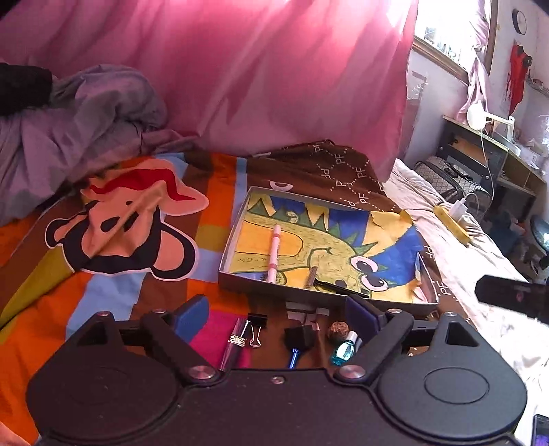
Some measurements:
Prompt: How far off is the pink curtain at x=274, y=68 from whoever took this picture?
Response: Measured from the camera, the pink curtain at x=274, y=68 is 65.9 centimeters away.

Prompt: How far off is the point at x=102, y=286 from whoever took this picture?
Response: Measured from the camera, the point at x=102, y=286 is 29.5 centimeters away.

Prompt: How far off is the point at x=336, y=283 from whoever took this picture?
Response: Measured from the camera, the point at x=336, y=283 is 41.1 centimeters away.

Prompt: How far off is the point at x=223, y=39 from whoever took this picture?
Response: Measured from the camera, the point at x=223, y=39 is 54.1 centimeters away.

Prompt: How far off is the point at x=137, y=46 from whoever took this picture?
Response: Measured from the camera, the point at x=137, y=46 is 49.5 centimeters away.

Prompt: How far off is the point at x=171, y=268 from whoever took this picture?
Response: Measured from the camera, the point at x=171, y=268 is 37.0 centimeters away.

